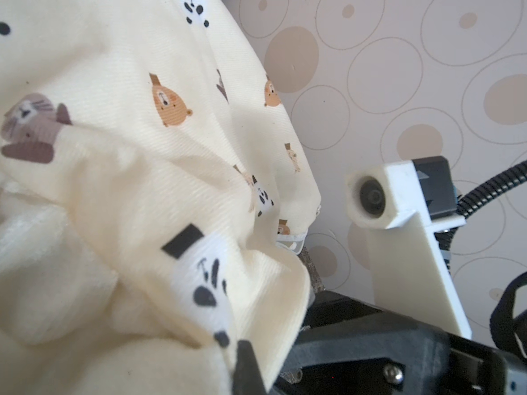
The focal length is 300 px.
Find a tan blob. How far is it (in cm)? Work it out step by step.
Pixel: (515, 98)
Endpoints: (504, 77), (526, 121)
Apparent size = sqrt((526 - 504)**2 + (121 - 77)**2) = 49 px
True size ~ 5.9 cm
Depth = focal length * true size / apparent size = 300 * 5.9 / 49 = 36.1 cm
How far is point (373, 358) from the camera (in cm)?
12.8
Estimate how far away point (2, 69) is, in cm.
11.1
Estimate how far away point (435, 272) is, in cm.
14.9
